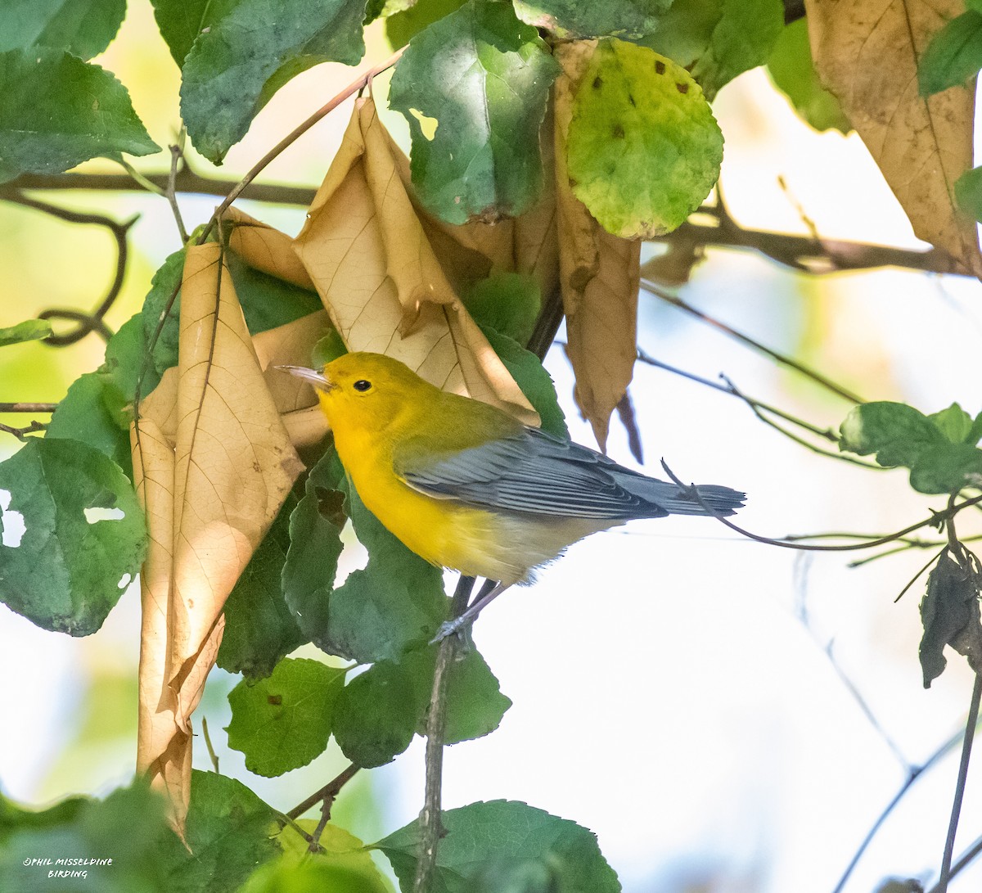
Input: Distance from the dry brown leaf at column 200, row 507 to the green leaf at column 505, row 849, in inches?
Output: 4.5 inches
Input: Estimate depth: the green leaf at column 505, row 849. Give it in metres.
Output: 0.385 metres
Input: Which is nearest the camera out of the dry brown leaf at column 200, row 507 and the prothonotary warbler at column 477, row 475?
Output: the dry brown leaf
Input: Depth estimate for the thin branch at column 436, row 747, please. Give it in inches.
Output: 15.6 inches
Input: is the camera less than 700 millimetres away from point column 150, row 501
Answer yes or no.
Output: yes
